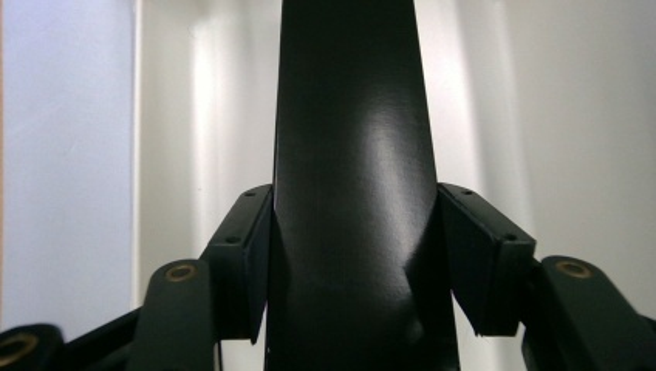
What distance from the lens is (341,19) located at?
0.115 metres

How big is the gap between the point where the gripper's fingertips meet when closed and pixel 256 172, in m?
0.081

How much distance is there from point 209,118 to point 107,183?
61 mm

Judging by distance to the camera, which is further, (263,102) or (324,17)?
(263,102)

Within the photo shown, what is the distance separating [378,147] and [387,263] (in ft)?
0.108

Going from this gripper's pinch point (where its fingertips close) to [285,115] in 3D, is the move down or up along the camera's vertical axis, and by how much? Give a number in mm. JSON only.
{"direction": "up", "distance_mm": 29}

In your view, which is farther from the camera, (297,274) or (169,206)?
(169,206)

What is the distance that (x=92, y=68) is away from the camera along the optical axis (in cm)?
17.5

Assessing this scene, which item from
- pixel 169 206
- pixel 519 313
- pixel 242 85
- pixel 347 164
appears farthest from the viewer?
pixel 242 85

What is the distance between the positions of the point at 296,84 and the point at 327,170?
30 millimetres

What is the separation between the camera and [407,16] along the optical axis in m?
0.119

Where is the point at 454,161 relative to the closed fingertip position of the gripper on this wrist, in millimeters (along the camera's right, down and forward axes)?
(63, -22, 76)

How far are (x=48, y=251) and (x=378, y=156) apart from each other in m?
0.173

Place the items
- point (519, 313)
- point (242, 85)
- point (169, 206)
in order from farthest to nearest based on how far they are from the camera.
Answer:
1. point (242, 85)
2. point (169, 206)
3. point (519, 313)

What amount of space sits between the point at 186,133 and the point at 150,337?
0.458ft

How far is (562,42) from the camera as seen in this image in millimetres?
162

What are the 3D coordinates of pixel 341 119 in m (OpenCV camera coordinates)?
(0.004, -0.020, 0.099)

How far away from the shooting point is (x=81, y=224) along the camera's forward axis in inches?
6.62

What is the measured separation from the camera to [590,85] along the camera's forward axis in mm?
149

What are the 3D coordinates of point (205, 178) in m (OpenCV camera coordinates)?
(-0.063, -0.004, 0.174)

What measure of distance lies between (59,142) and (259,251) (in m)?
0.157

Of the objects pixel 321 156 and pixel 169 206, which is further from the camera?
pixel 169 206

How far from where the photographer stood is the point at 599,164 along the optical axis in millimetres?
146

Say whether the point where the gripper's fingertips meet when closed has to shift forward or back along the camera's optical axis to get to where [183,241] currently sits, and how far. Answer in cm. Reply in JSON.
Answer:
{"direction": "forward", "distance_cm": 5.5}

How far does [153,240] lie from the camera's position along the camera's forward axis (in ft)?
0.497

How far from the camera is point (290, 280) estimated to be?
87mm

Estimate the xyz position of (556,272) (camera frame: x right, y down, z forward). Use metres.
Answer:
(0.044, 0.016, 0.064)
